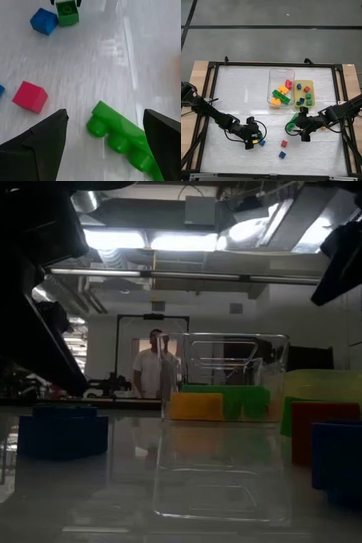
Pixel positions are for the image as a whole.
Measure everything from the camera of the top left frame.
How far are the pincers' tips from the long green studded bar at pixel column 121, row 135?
9.1cm
